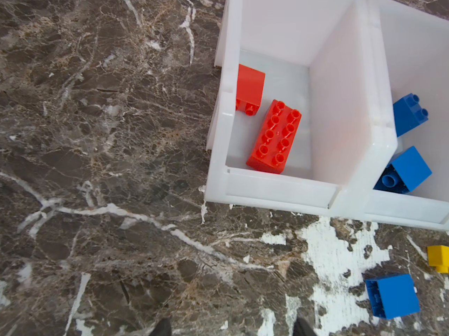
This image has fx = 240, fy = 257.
If the camera image were flipped horizontally, on which side of the small red lego located at (250,77) would the blue brick located at (392,296) appear, left or right?
Left

After mirroring the image top-to-bottom, is the blue brick located at (392,296) on the right or left side?
Right

